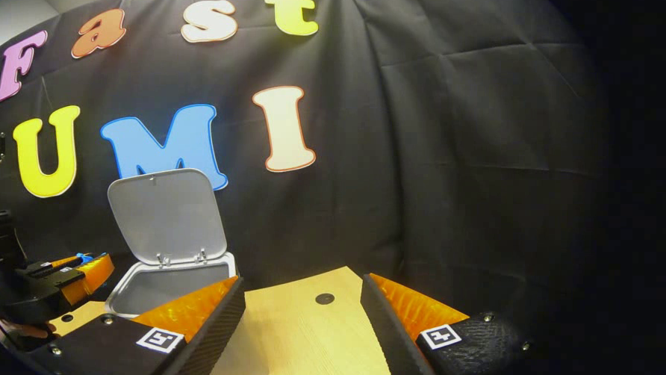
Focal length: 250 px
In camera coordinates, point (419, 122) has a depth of 743mm.
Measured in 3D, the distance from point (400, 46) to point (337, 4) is 381mm.
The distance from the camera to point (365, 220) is 845mm.
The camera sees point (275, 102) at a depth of 692mm.
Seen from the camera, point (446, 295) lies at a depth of 744mm.
